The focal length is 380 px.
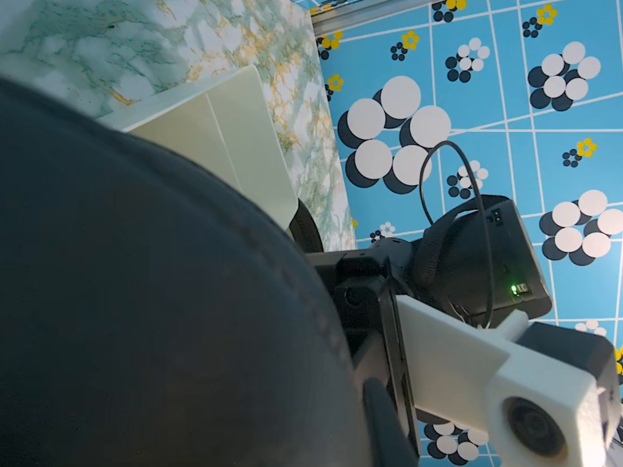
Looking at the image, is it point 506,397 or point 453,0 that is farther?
point 453,0

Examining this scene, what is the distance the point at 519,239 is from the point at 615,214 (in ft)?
2.138

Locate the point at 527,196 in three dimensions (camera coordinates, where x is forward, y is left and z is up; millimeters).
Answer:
(717, -423, 69)

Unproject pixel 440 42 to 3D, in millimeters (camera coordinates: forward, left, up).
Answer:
(671, -245, 340)

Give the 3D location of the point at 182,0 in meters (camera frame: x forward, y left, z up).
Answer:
(0.340, 0.120, 0.205)

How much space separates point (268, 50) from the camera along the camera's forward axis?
19.92 inches

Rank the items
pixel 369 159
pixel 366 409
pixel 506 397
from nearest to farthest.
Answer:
pixel 366 409 < pixel 506 397 < pixel 369 159

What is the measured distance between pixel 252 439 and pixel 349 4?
0.769 m

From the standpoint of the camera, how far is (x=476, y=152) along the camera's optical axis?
0.717 metres

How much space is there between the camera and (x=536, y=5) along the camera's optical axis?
61.0 centimetres

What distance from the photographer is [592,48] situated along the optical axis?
1.996 ft

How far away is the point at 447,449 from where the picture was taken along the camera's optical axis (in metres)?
0.955

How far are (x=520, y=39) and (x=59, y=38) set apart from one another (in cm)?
70.5

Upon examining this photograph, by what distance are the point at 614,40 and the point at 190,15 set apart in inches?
27.27

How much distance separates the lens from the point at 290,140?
0.550 m

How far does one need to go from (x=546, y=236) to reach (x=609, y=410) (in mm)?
698

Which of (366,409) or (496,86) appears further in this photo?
(496,86)

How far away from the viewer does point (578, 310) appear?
75.9 centimetres

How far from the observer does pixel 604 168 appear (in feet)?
2.179

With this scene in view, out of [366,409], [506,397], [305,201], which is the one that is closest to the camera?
[366,409]

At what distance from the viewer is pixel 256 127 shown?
317mm

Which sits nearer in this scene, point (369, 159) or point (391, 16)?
point (391, 16)

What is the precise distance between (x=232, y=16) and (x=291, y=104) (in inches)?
6.27
